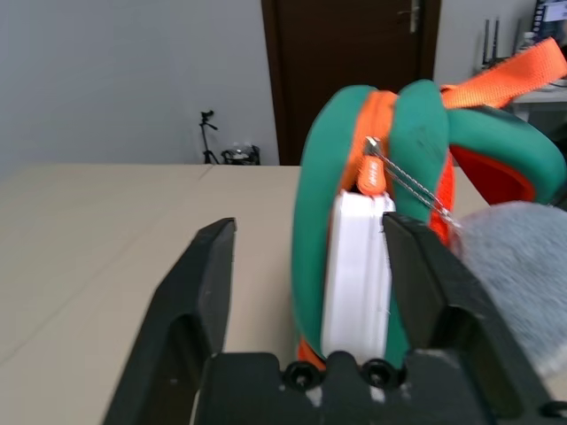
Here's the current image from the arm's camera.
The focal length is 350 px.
Query: Tell which is farther away: the surface at (x=503, y=349) or the surface at (x=115, y=73).
[A] the surface at (x=503, y=349)
[B] the surface at (x=115, y=73)
Result: B
Query: Of the surface at (x=162, y=92) and the surface at (x=252, y=144), which is a longer way from the camera?
[A] the surface at (x=162, y=92)
[B] the surface at (x=252, y=144)
Result: B
Query: What distance separates the surface at (x=94, y=91) from the camera?
[A] 1.6 m
[B] 3.4 m
[C] 7.2 m
[D] 15.5 m
Result: A
Query: please estimate depth for the surface at (x=225, y=25)
[A] 2.2 m
[B] 1.5 m
Result: A
